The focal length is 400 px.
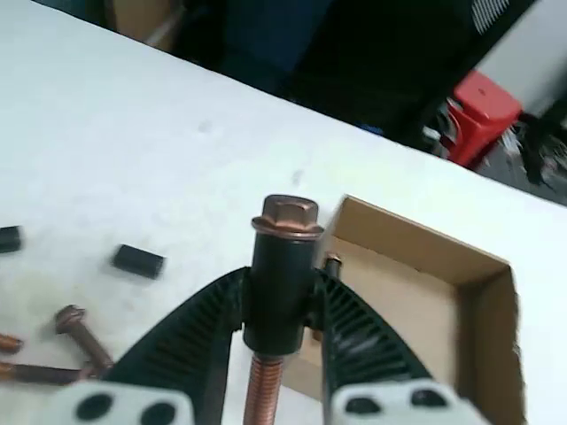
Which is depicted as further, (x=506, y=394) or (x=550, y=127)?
(x=550, y=127)

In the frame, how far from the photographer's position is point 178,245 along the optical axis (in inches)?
12.32

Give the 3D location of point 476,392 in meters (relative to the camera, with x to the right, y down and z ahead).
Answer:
(0.136, 0.133, 0.297)

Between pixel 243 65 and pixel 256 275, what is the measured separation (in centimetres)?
48.4

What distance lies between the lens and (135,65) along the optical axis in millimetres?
453

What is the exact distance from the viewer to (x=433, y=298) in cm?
34.4

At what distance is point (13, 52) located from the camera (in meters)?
0.42

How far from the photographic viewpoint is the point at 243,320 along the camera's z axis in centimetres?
11.7

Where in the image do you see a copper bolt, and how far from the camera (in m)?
(284, 216), 0.110 m

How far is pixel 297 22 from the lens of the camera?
49.3 cm

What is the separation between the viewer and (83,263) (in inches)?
11.21

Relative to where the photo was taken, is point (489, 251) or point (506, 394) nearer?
point (506, 394)

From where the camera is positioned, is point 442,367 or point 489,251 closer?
point 442,367

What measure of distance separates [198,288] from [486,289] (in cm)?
24.0

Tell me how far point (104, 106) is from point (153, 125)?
5.3 centimetres

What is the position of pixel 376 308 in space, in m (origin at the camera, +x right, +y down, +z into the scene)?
(0.068, 0.077, 0.322)

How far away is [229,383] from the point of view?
0.26m

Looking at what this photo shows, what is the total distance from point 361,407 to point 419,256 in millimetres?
290

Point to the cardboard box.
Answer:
[417,266]
